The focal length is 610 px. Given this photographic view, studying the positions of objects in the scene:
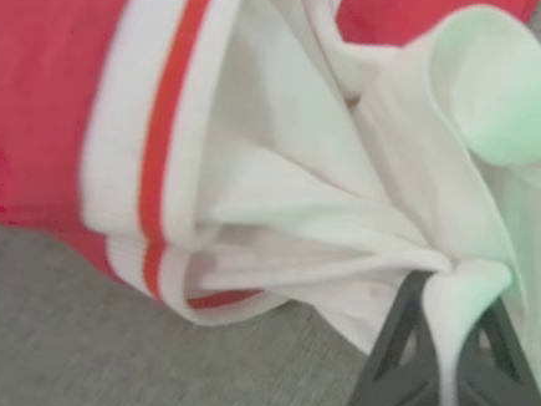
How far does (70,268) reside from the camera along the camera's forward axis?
165mm

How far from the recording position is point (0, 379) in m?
0.159

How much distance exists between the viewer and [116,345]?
0.156 meters

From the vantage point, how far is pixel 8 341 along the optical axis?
162 mm

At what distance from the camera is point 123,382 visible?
15.3cm

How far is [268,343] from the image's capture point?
0.148m

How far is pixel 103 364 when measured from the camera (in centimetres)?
15.5
